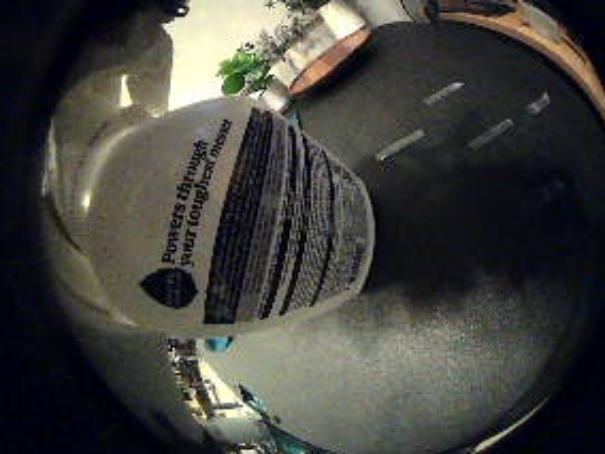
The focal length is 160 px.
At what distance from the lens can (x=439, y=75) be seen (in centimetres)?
8.3

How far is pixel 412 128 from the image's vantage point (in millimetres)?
109

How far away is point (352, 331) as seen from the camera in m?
0.112

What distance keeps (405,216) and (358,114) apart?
160 millimetres

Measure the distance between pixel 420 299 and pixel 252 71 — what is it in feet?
1.747

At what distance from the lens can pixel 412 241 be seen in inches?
3.80

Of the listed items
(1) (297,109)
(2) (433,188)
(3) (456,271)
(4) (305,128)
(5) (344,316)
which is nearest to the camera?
(3) (456,271)

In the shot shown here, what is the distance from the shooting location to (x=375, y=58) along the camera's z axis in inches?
7.02

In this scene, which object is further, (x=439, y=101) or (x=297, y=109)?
(x=297, y=109)

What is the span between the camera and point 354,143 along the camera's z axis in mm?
162

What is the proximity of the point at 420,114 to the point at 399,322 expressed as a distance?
18.5 centimetres

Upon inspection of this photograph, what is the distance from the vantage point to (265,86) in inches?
13.42

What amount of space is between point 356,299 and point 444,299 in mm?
65

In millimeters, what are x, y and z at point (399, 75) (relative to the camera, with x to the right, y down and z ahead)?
(127, -207, 130)

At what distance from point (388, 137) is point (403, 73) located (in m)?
0.128

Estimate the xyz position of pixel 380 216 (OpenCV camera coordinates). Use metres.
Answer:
(0.063, -0.007, 0.121)

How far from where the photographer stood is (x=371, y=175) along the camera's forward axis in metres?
0.136

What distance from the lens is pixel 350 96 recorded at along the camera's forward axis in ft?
0.646

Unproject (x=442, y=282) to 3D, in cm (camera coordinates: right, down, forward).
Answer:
(8.4, 3.9, 7.5)

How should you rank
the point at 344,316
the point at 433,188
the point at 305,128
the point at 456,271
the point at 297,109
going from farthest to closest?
1. the point at 297,109
2. the point at 305,128
3. the point at 344,316
4. the point at 433,188
5. the point at 456,271

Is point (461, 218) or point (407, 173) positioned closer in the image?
point (461, 218)

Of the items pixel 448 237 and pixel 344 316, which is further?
pixel 344 316

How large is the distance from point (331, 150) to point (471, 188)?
6.60 inches
